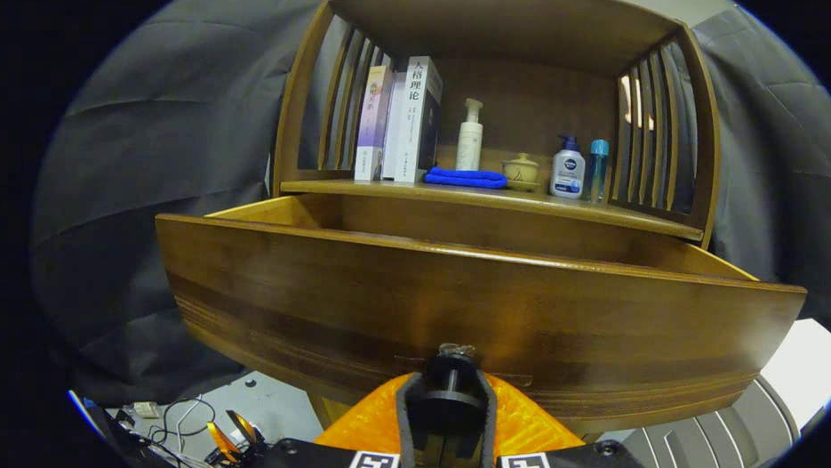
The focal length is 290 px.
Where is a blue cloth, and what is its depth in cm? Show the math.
Location: (462, 178)
Opposite edges: (425, 174), (506, 181)
Span in the image = √((506 - 425)² + (181 - 174)²) = 81 px
Physical span ≈ 13.6 cm
Depth = focal length · physical span / span in the image = 290 · 13.6 / 81 = 48.7 cm
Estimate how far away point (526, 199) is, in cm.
29.1
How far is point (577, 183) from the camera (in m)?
0.502
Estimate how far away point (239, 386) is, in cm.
71.6
